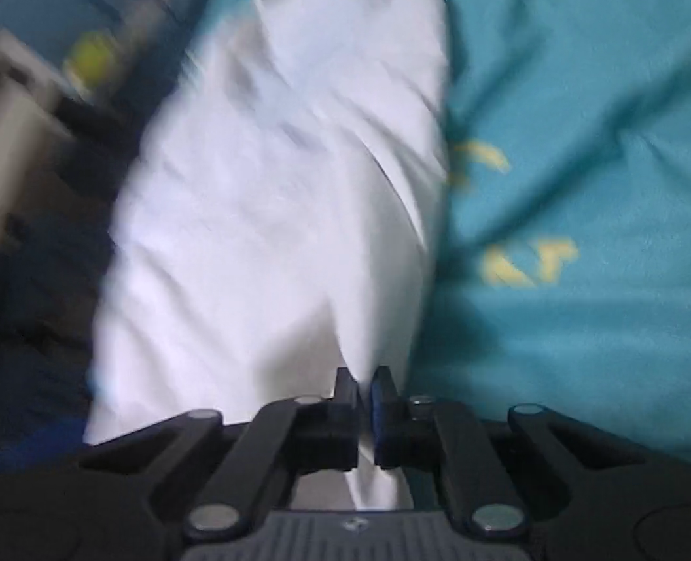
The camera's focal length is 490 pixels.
Input: Of the point at [100, 53] and the point at [364, 31], is the latter farther from the camera? Format: JSON
Output: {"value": false}
Input: The point at [265, 138] from the point at [364, 31], distance (millimeters)? Format: JSON
Output: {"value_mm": 109}
Input: Which is farther away in this picture, the point at [44, 411] or the point at [265, 138]? Format: JSON
Output: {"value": "point at [44, 411]"}
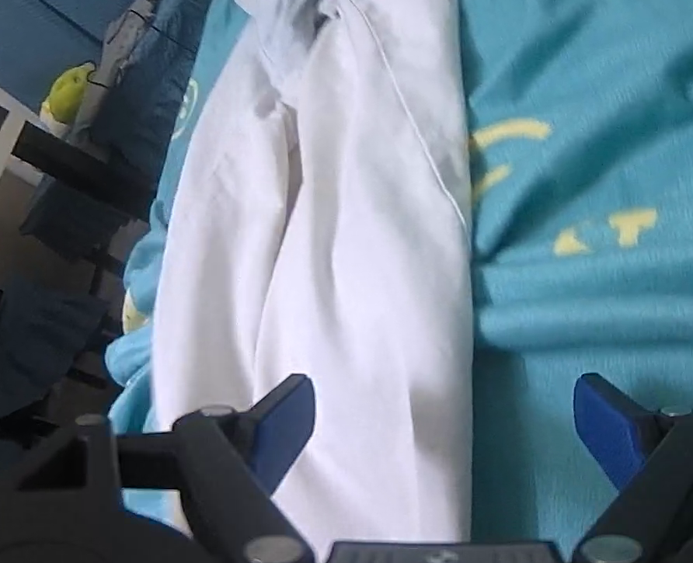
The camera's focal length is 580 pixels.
Input: Of the point at [73, 397] and the point at [442, 192], is the latter farther from the camera? Format: JSON
Output: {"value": false}
Input: The point at [336, 88] from the point at [442, 192], distance (millimeters)? Format: JSON
Output: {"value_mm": 136}
Input: Which is farther away in this picture, the point at [482, 331] or the point at [53, 452]? Format: JSON
Output: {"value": "point at [482, 331]"}
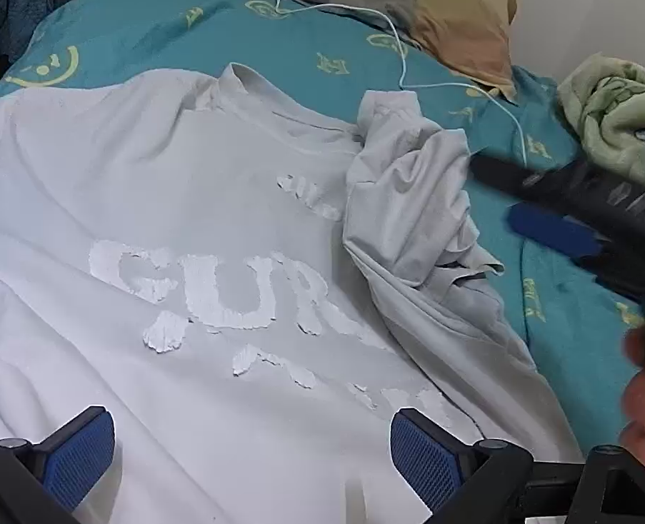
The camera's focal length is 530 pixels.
Input: Of the point at [153, 496] and the point at [353, 271], is the latter farther from the camera? Format: JSON
Output: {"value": true}
Input: The point at [603, 385] from the point at [69, 340], distance (millimeters)? Format: JSON
Output: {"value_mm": 422}
Input: Which is farther away in this picture, the point at [603, 385] or the point at [69, 340]? Format: JSON
Output: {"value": "point at [603, 385]"}
